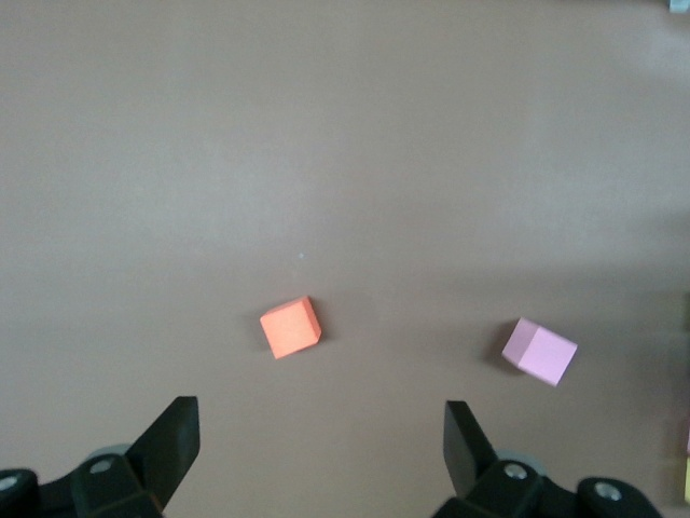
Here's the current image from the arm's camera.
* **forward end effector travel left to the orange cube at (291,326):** 15.7 in.
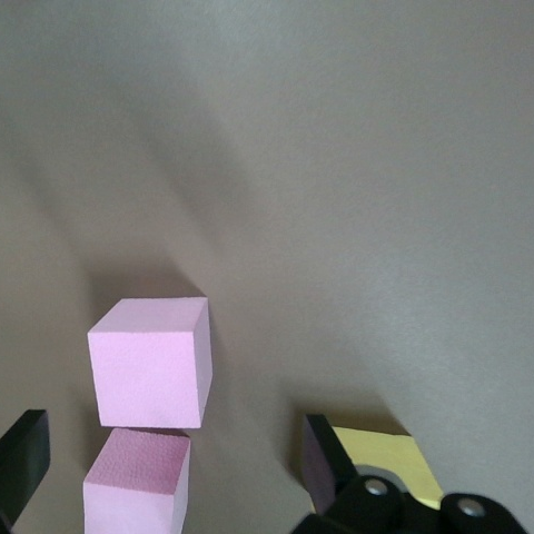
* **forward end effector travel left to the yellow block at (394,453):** 4.3 in.
